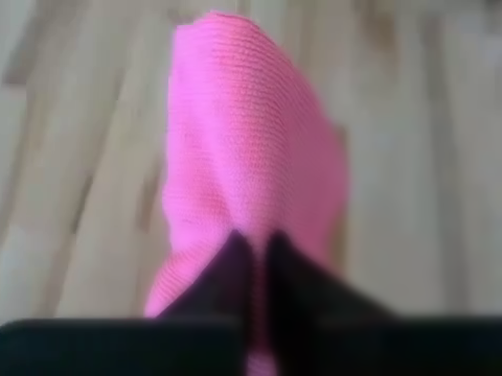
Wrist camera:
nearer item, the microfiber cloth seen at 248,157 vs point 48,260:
the microfiber cloth seen at 248,157
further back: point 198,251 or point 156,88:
point 156,88
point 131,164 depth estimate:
8.9 inches
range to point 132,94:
9.5 inches
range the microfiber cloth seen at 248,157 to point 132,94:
7.1 inches
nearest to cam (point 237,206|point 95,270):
point 237,206
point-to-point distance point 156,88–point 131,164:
2.5 inches
